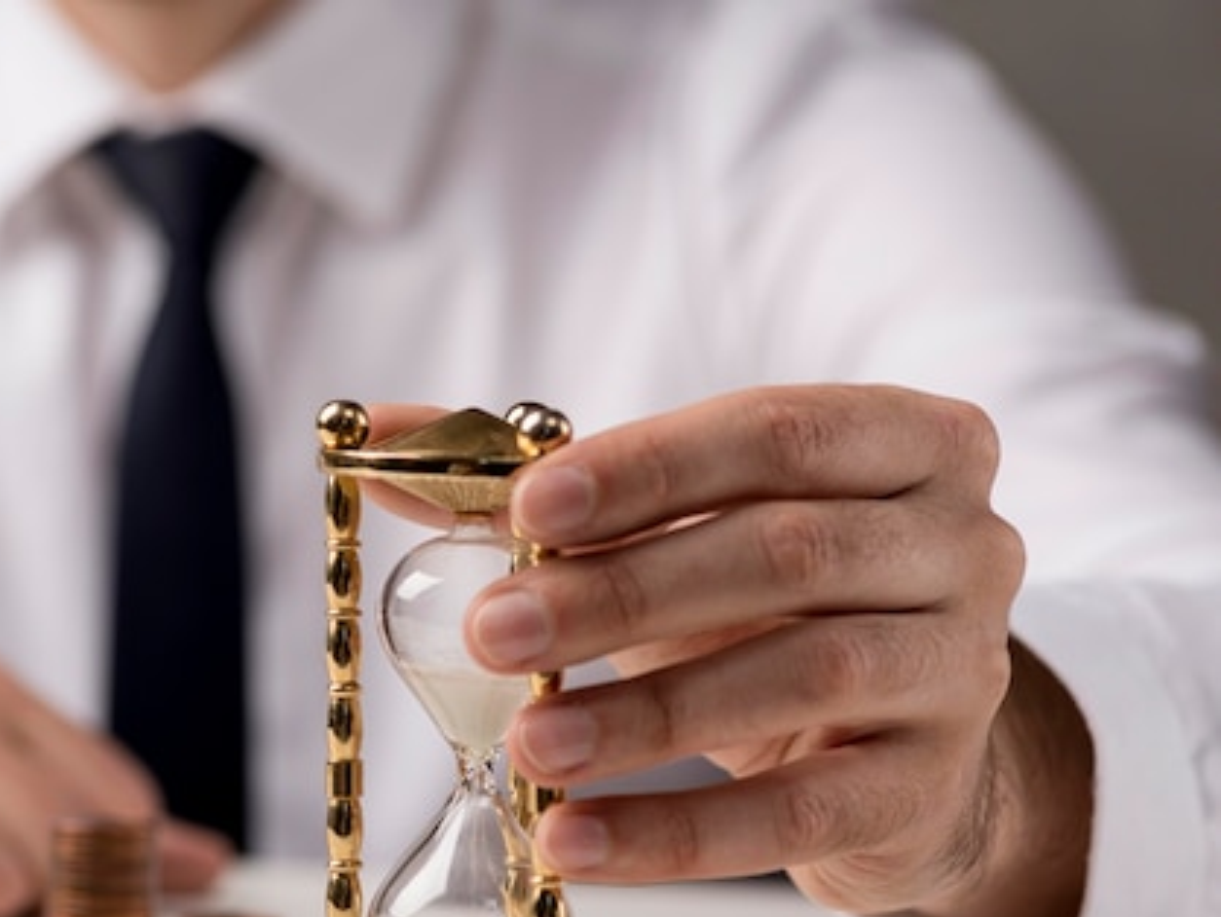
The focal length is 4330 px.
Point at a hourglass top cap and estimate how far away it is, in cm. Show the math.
Pixel: (445, 451)
Edges: (319, 457), (571, 433)
Size in the image = sqrt((571 - 319)**2 + (457 - 433)**2) = 253 px
True size ~ 4.2 cm
Distance = focal length * true size / size in the image = 4330 * 4.2 / 253 = 71.9 cm
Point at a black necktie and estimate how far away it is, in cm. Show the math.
Pixel: (185, 500)
Edges: (179, 132), (185, 816)
Size in the image = sqrt((185 - 179)**2 + (816 - 132)**2) = 684 px
True size ~ 21.1 cm
Distance = focal length * true size / size in the image = 4330 * 21.1 / 684 = 133.6 cm
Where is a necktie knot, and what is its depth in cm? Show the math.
Pixel: (182, 182)
Edges: (100, 141), (232, 211)
Size in the image = sqrt((232 - 100)**2 + (211 - 141)**2) = 149 px
True size ~ 4.7 cm
Distance = focal length * true size / size in the image = 4330 * 4.7 / 149 = 136.6 cm
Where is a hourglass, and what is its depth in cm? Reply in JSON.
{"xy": [480, 833], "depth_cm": 74.3}
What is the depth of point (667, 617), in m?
0.728
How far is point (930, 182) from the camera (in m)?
1.315
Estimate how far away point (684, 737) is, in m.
0.732
